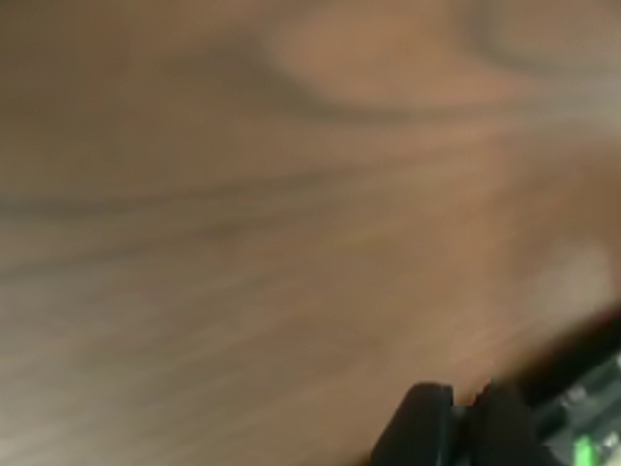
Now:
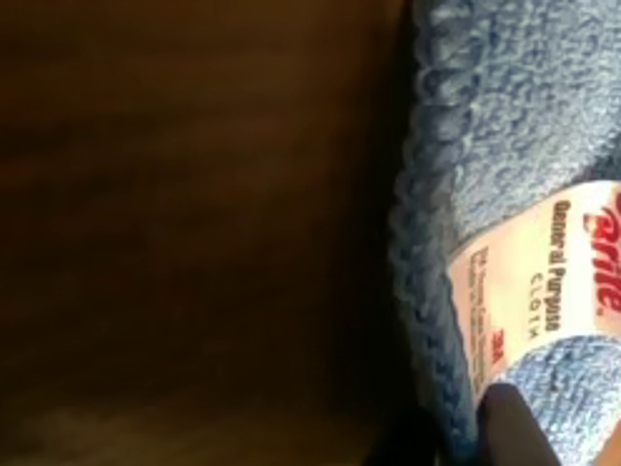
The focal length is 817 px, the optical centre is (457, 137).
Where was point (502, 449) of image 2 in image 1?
on the gripper
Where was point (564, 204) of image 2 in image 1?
out of view
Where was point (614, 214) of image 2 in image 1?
out of view
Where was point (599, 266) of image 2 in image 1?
out of view
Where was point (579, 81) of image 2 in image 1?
out of view
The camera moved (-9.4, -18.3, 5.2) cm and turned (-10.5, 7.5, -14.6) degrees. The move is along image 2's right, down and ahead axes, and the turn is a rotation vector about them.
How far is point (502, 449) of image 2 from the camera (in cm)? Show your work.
Match in image 1: it moves with the camera, so can't triangulate
Depth ~ 7.5 cm
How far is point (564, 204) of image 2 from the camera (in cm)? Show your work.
Match in image 1: out of view, so can't triangulate
Depth ~ 9.2 cm
